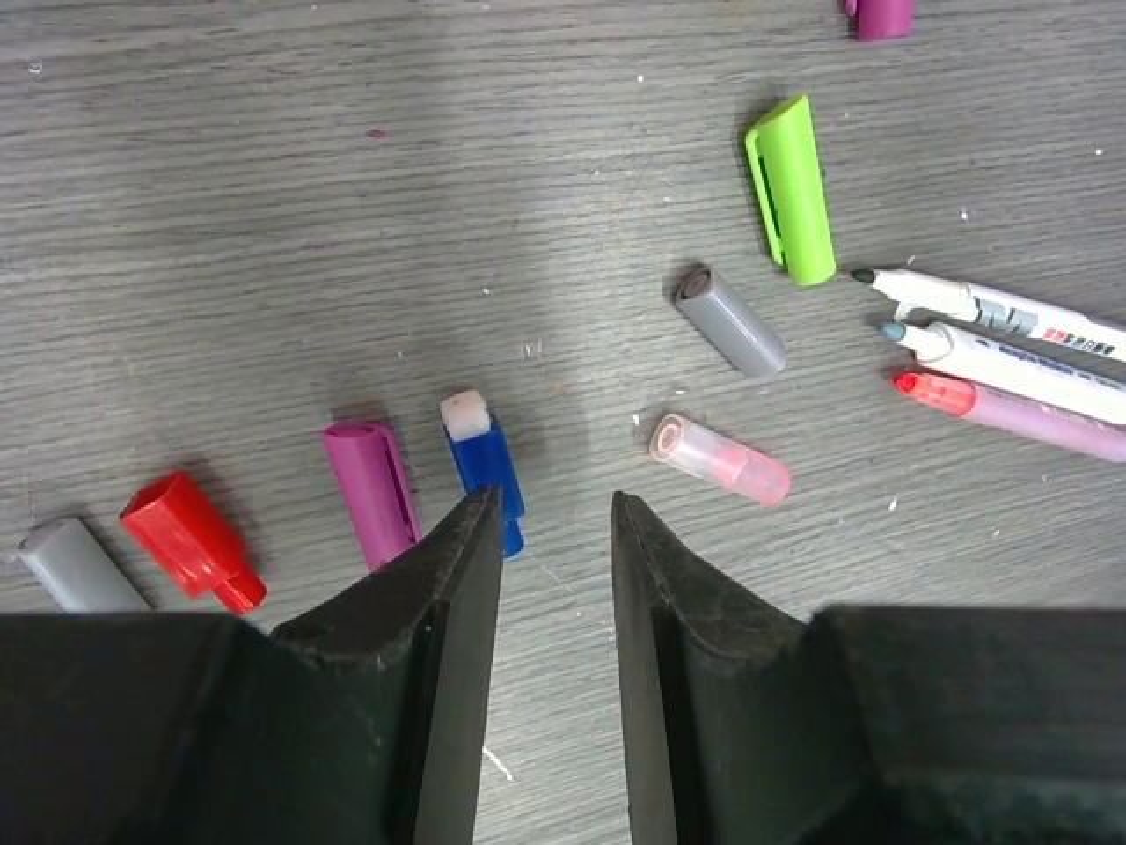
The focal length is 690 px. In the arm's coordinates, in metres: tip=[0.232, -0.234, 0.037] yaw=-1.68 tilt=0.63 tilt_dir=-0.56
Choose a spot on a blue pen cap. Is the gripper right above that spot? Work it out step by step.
Blue pen cap: pixel (482, 458)
Going straight down, the gripper lands at: (525, 464)
Gap right in the picture ≈ -0.013 m
Gap up in the picture ≈ 0.007 m
Picture right, in the arm's axes = (cos(yaw), sin(yaw)) = (cos(-1.68), sin(-1.68)) = (-0.109, -0.994)
Picture up, in the arm's axes = (-sin(yaw), cos(yaw)) = (0.994, -0.109)
Move = gap right × picture right + gap up × picture up = -0.013 × (-0.109, -0.994) + 0.007 × (0.994, -0.109) = (0.008, 0.012) m
New position = tip + move = (0.232, -0.234) + (0.008, 0.012) = (0.240, -0.222) m
Length of the move = √(0.008² + 0.012²) = 0.014 m
Lined up (within 0.02 m)? 0.014 < 0.02, so yes
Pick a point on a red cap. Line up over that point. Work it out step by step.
Red cap: pixel (169, 518)
Going straight down, the gripper lands at: (525, 464)
Gap right in the picture ≈ -0.078 m
Gap up in the picture ≈ 0.001 m
Picture right, in the arm's axes = (cos(yaw), sin(yaw)) = (cos(-1.68), sin(-1.68)) = (-0.109, -0.994)
Picture up, in the arm's axes = (-sin(yaw), cos(yaw)) = (0.994, -0.109)
Move = gap right × picture right + gap up × picture up = -0.078 × (-0.109, -0.994) + 0.001 × (0.994, -0.109) = (0.009, 0.077) m
New position = tip + move = (0.232, -0.234) + (0.009, 0.077) = (0.241, -0.157) m
Length of the move = √(0.009² + 0.077²) = 0.078 m
Lined up before the move (within 0.02 m)? 0.078 ≥ 0.02, so no
